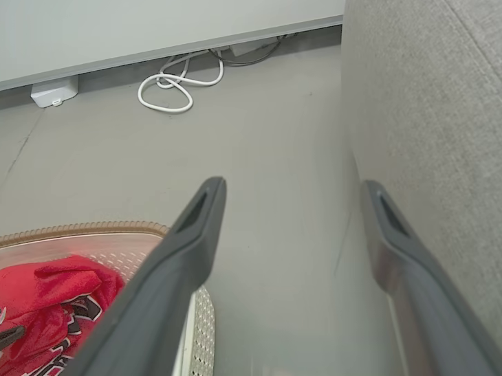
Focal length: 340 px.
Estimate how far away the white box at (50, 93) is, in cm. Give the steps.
Physical span ≈ 10.0 cm
Endpoints: (31, 97), (77, 88)
Span in pixels = √((77 − 31)² + (97 − 88)²) = 47 px
Distance = focal length × physical span / span in pixels = 340 × 10.0 / 47 = 72.3 cm
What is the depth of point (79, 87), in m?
0.775
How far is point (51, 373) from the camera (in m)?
0.333
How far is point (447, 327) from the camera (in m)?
0.061
